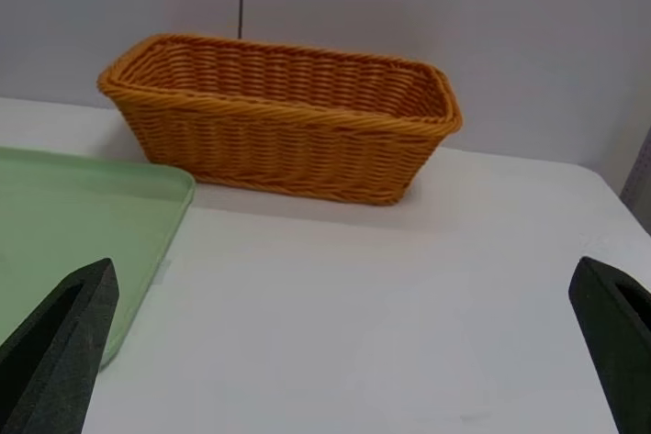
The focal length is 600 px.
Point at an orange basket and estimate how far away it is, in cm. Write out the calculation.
Position in the image: (316, 123)
Endpoints: (112, 100), (444, 138)
Size in pixels = √((444 − 112)² + (138 − 100)²) = 334 px
True size ≈ 25.5 cm
Distance = focal length × true size / size in pixels = 600 × 25.5 / 334 = 45.8 cm
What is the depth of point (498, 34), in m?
0.586
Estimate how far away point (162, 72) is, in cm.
58.2
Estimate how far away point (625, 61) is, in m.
0.591
